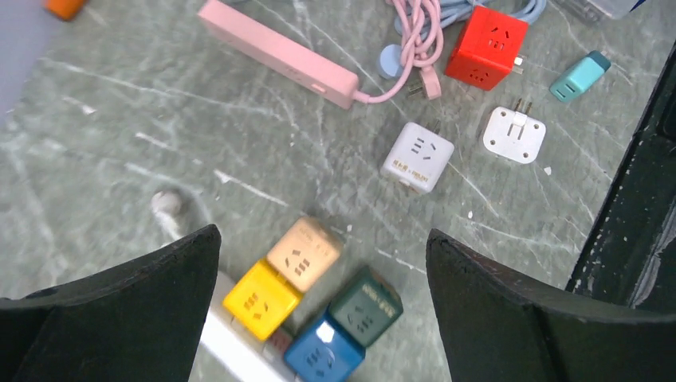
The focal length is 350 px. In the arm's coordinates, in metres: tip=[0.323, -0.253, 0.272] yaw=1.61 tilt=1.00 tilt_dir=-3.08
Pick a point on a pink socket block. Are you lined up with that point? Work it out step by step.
Pink socket block: at (280, 53)
Spot straight below the gripper: (340, 233)
Error right in the picture ≈ -0.064 m
Error up in the picture ≈ 0.194 m
Picture right, in the arm's axes = (cos(yaw), sin(yaw)) = (cos(1.61), sin(1.61)) = (-0.039, 0.999)
Picture up, in the arm's axes = (-sin(yaw), cos(yaw)) = (-0.999, -0.039)
Move = error right * picture right + error up * picture up = -0.064 * (-0.039, 0.999) + 0.194 * (-0.999, -0.039) = (-0.191, -0.072) m
Target = tip + move = (0.323, -0.253) + (-0.191, -0.072) = (0.132, -0.325) m
Distance to move = sqrt((-0.191)^2 + (-0.072)^2) = 0.204 m
Lined up (within 0.02 m)? 0.204 >= 0.02, so no
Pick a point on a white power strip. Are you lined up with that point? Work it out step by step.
White power strip: at (249, 357)
Spot straight below the gripper: (340, 233)
Error right in the picture ≈ -0.082 m
Error up in the picture ≈ -0.117 m
Picture right, in the arm's axes = (cos(yaw), sin(yaw)) = (cos(1.61), sin(1.61)) = (-0.039, 0.999)
Picture up, in the arm's axes = (-sin(yaw), cos(yaw)) = (-0.999, -0.039)
Move = error right * picture right + error up * picture up = -0.082 * (-0.039, 0.999) + (-0.117) * (-0.999, -0.039) = (0.120, -0.077) m
Target = tip + move = (0.323, -0.253) + (0.120, -0.077) = (0.443, -0.330) m
Distance to move = sqrt(0.120^2 + (-0.077)^2) = 0.143 m
Lined up (within 0.02 m)? 0.143 >= 0.02, so no
